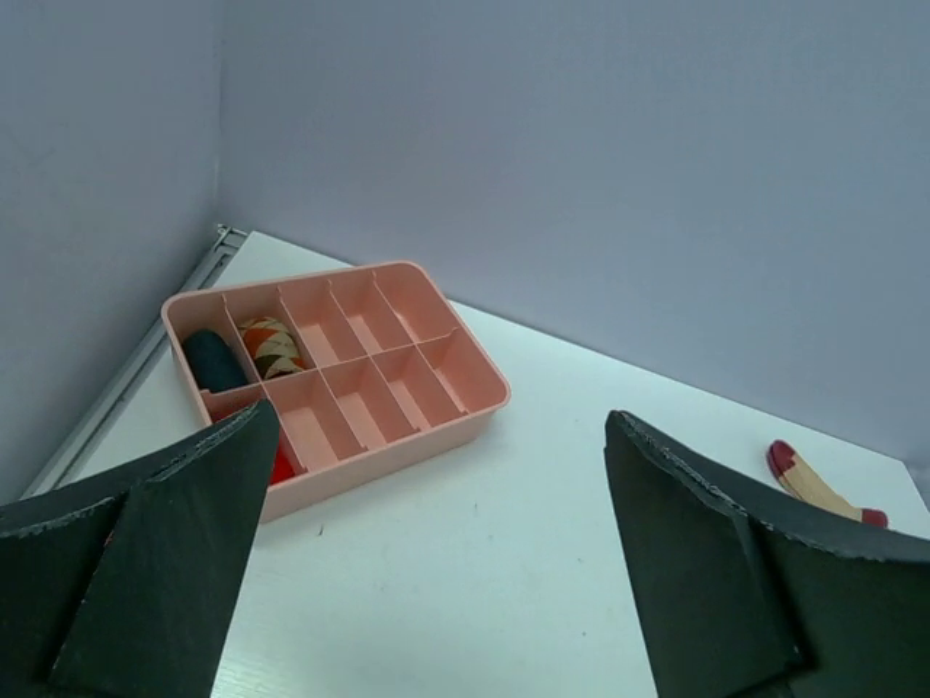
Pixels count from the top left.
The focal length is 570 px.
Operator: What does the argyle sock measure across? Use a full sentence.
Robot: The argyle sock measures 4.7cm across.
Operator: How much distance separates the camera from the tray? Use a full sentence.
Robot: The tray is at a depth of 64.9cm.
